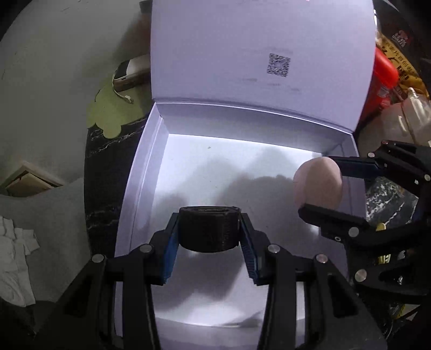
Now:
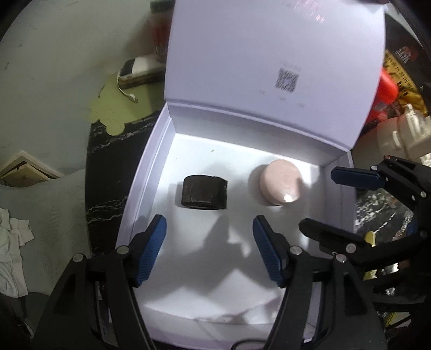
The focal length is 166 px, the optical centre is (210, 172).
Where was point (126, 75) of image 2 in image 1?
[121, 77]
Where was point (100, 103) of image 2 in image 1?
[97, 107]
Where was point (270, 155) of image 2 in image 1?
[270, 147]
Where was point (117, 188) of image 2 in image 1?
[114, 191]
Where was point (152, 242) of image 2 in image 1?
on the gripper
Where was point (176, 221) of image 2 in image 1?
hidden
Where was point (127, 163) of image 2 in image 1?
[124, 165]
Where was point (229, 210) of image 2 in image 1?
hidden
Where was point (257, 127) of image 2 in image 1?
[254, 119]
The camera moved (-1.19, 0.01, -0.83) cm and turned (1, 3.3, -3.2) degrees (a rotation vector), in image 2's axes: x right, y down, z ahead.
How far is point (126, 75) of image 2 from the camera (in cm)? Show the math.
Same point in image 1: (121, 77)
Lens distortion: too large to triangulate
Depth by eye ~ 20.1 cm
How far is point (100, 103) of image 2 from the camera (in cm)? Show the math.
Same point in image 1: (97, 107)
Lens distortion: too large to triangulate
Depth by eye ~ 19.8 cm
